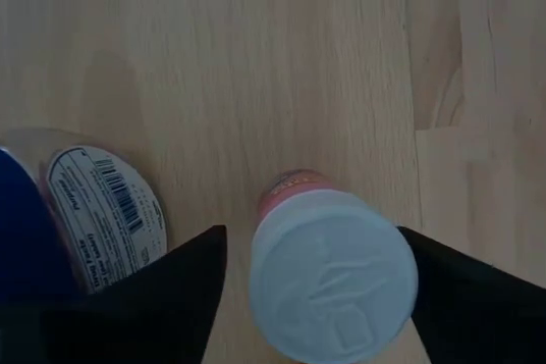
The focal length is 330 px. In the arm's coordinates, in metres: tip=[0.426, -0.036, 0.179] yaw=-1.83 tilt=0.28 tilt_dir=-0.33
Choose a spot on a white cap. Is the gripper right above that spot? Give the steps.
White cap: at (331, 274)
Spot straight below the gripper: (315, 244)
Gap right in the picture ≈ -0.001 m
Gap up in the picture ≈ 0.004 m
Picture right, in the arm's axes = (cos(yaw), sin(yaw)) = (cos(-1.83), sin(-1.83)) = (-0.256, -0.967)
Picture up, in the arm's axes = (-sin(yaw), cos(yaw)) = (0.967, -0.256)
Move = gap right × picture right + gap up × picture up = -0.001 × (-0.256, -0.967) + 0.004 × (0.967, -0.256) = (0.004, 0.000) m
New position = tip + move = (0.426, -0.036) + (0.004, 0.000) = (0.430, -0.036) m
Distance to move = √(0.004² + 0.000²) = 0.004 m
Lined up (within 0.02 m)? 0.004 < 0.02, so yes
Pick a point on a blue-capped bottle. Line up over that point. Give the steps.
Blue-capped bottle: at (19, 235)
Spot straight below the gripper: (315, 244)
Gap right in the picture ≈ -0.065 m
Gap up in the picture ≈ 0.013 m
Picture right, in the arm's axes = (cos(yaw), sin(yaw)) = (cos(-1.83), sin(-1.83)) = (-0.256, -0.967)
Picture up, in the arm's axes = (-sin(yaw), cos(yaw)) = (0.967, -0.256)
Move = gap right × picture right + gap up × picture up = -0.065 × (-0.256, -0.967) + 0.013 × (0.967, -0.256) = (0.029, 0.060) m
New position = tip + move = (0.426, -0.036) + (0.029, 0.060) = (0.455, 0.024) m
Distance to move = √(0.029² + 0.060²) = 0.067 m
Already lined up (within 0.02 m)? 0.067 ≥ 0.02, so no
